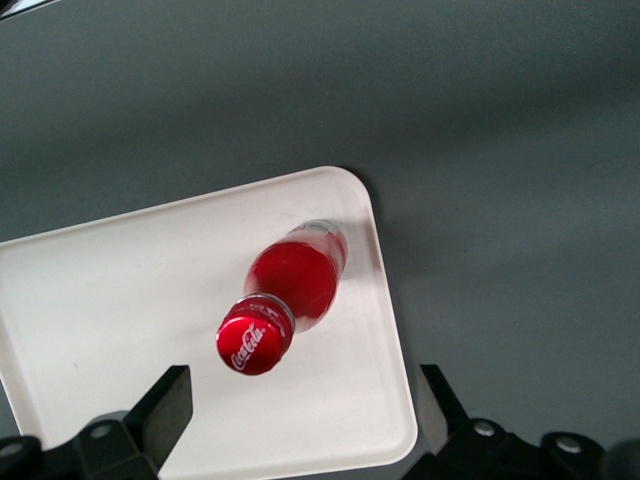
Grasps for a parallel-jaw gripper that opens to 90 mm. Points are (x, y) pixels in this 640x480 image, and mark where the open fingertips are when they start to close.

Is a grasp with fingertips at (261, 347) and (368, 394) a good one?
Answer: No

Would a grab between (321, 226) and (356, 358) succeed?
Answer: No

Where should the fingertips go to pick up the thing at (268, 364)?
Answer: [[221, 285], [313, 345]]

